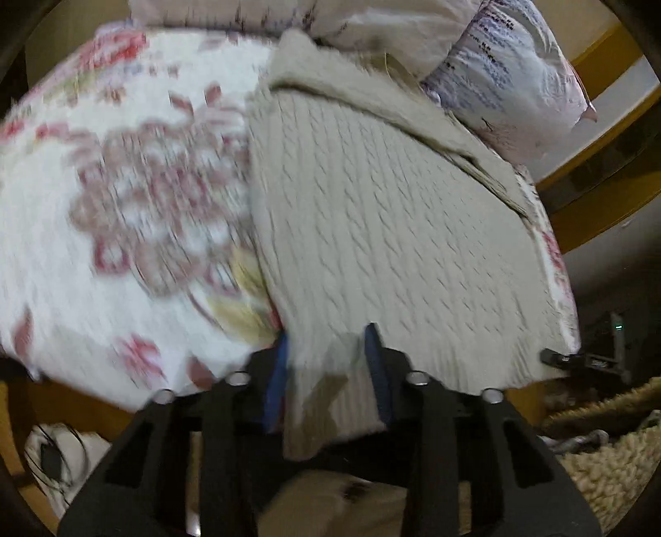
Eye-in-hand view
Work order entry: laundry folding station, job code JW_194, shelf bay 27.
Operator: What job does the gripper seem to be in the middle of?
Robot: Folding or handling clothing
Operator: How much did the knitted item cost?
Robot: Can't tell from the photo
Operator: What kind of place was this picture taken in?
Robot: A bedroom
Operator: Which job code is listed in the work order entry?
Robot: The job code listed is JW_194.
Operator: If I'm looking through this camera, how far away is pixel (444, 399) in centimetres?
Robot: 6.5 centimeters
